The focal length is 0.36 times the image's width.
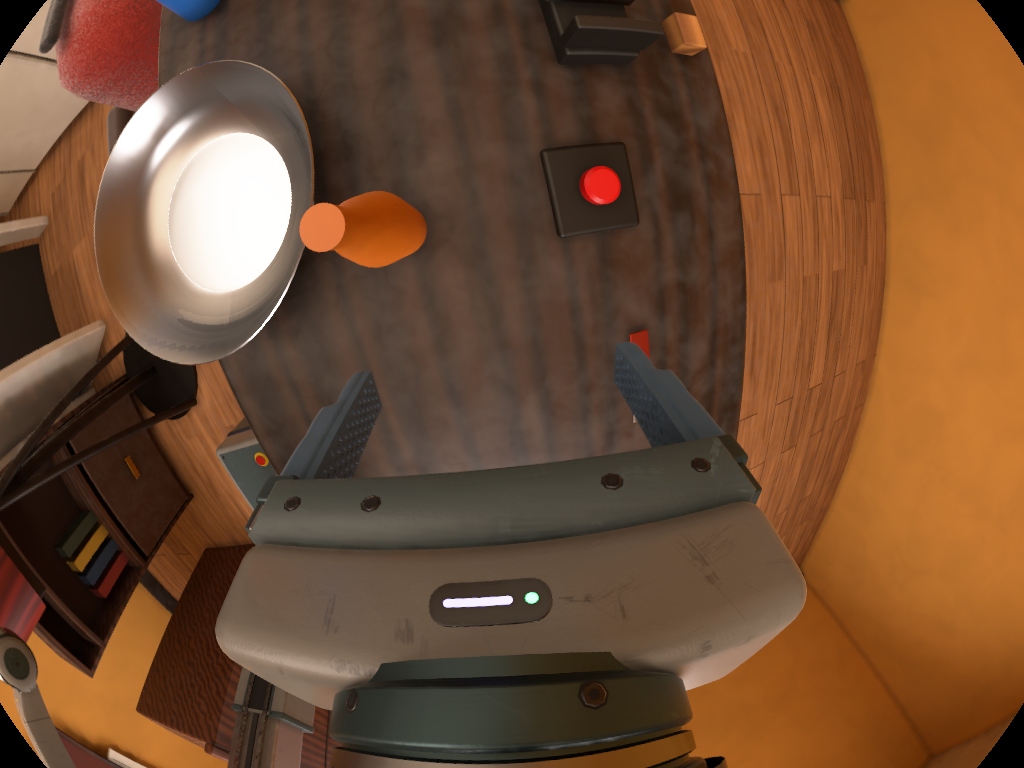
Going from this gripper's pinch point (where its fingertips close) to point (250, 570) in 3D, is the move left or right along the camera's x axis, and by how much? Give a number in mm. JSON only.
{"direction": "left", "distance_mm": 44}

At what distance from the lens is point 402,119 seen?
0.289m

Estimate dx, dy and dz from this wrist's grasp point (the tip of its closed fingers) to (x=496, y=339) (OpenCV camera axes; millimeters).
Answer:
(-9, -46, 238)

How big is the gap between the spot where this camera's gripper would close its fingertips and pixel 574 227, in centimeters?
25.9

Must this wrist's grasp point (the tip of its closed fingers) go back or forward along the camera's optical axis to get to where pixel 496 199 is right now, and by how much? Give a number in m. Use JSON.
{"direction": "forward", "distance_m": 0.177}

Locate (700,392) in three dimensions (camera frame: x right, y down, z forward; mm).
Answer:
(275, 12, 481)

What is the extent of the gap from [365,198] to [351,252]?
0.034m

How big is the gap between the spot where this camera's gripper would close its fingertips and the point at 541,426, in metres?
0.302

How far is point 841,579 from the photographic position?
1.933 metres

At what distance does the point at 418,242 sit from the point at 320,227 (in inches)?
7.01

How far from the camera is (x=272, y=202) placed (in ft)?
0.953

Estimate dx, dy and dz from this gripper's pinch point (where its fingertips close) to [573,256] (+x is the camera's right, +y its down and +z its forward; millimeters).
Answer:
(75, -136, 214)

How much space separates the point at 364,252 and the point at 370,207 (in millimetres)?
24

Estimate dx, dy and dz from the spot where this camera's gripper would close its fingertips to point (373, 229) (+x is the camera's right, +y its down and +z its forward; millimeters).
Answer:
(-61, -73, -2)

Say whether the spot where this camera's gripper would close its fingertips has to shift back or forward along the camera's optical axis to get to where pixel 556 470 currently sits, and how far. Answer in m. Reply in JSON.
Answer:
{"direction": "back", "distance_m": 0.089}

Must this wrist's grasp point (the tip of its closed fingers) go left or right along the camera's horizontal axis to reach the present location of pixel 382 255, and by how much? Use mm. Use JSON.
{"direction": "left", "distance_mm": 68}

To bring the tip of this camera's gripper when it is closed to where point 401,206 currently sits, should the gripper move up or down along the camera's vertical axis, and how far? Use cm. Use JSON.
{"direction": "up", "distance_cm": 10.9}

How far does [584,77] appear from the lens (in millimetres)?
294

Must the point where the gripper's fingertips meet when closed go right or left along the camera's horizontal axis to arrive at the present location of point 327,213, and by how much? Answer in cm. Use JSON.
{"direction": "left", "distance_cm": 6.4}

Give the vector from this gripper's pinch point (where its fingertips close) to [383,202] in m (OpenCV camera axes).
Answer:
(-0.065, -0.099, 0.016)
